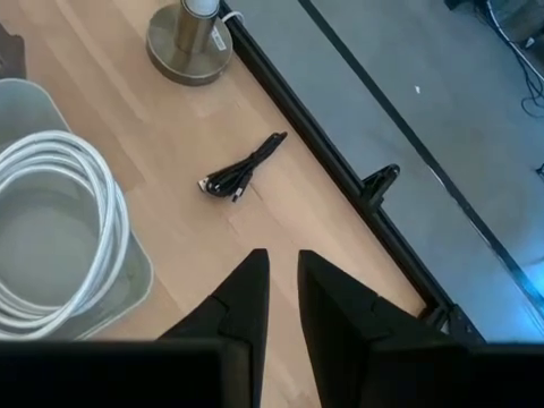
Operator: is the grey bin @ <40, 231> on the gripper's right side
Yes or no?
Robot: No.
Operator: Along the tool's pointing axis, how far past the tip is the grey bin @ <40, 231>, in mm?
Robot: 192 millimeters.
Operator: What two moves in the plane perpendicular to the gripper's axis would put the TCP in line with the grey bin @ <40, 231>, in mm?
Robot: Left by 193 millimeters, down by 79 millimeters.
